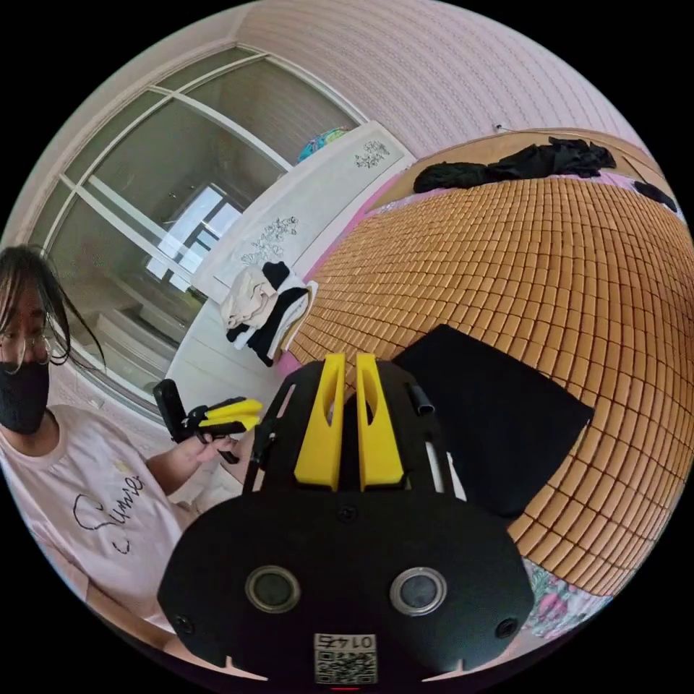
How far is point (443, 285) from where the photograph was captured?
0.378 meters

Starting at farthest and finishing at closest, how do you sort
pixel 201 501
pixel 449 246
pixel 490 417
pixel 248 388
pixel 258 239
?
1. pixel 248 388
2. pixel 258 239
3. pixel 449 246
4. pixel 201 501
5. pixel 490 417

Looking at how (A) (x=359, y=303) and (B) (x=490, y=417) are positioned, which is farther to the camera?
(A) (x=359, y=303)

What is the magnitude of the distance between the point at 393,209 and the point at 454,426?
39.05 inches

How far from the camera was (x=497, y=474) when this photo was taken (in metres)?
0.159

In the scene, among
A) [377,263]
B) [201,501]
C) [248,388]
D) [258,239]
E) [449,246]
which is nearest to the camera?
[201,501]

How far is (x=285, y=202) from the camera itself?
3.018ft

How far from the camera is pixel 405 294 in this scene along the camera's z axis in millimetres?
441

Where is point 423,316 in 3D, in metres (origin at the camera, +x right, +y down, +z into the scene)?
(0.145, -0.070, 0.369)

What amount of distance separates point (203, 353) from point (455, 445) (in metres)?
1.395

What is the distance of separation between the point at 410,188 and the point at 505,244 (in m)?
0.860

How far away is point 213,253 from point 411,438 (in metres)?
1.211

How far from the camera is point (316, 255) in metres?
1.093

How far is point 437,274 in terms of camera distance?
40.8cm

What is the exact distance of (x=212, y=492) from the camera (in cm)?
30.5

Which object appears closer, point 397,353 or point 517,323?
point 517,323

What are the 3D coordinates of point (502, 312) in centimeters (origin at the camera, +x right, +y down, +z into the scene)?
(24.7, -6.5, 26.6)

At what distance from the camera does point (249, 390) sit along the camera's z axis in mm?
1353

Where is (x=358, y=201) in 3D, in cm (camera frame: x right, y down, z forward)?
(6.7, -98.5, 109.5)

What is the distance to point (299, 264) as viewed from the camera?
1071 millimetres

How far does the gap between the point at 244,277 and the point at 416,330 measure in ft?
2.006

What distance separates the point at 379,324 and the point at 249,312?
422 mm

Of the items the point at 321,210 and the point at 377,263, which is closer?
the point at 377,263
